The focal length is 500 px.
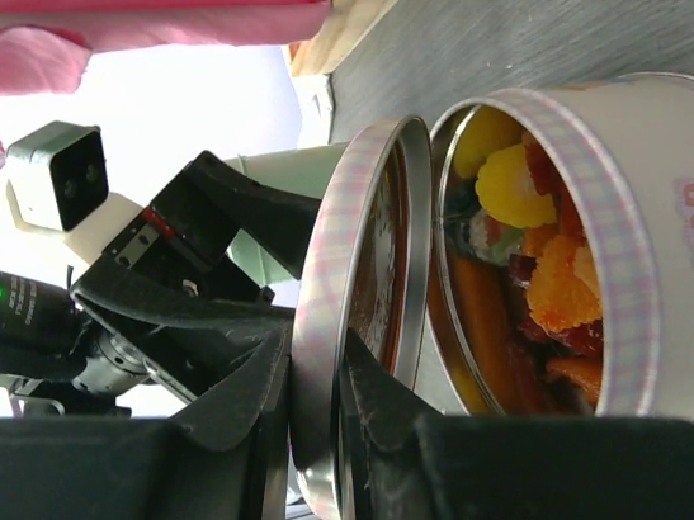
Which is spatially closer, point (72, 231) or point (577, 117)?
point (577, 117)

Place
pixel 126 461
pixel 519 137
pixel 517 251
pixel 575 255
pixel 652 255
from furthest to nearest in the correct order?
pixel 517 251, pixel 519 137, pixel 575 255, pixel 652 255, pixel 126 461

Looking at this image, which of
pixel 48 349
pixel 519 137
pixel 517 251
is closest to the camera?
pixel 519 137

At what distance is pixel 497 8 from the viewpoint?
25.9cm

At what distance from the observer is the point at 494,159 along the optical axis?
220 millimetres

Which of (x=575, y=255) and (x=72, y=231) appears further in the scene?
(x=72, y=231)

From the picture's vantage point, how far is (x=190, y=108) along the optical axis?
0.928 meters

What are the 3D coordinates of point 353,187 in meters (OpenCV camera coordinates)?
(0.001, -0.018, 0.122)

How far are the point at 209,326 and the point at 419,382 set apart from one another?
0.336 m

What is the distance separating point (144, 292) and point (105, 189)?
87 millimetres

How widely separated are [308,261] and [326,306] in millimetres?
12

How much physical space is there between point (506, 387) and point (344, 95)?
450mm

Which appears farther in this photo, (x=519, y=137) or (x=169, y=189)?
(x=169, y=189)

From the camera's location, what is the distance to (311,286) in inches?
4.46

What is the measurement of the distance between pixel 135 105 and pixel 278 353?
930 millimetres

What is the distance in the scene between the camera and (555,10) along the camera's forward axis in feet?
0.716

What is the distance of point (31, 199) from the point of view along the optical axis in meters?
0.229

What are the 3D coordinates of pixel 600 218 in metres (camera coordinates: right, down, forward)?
(0.061, -0.010, 0.123)

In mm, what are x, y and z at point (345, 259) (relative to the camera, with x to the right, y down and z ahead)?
(0, 0, 113)

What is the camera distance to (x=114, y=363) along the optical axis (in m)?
0.284

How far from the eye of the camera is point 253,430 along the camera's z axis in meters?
0.069

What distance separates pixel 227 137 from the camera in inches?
37.20

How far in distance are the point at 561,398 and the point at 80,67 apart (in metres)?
0.330
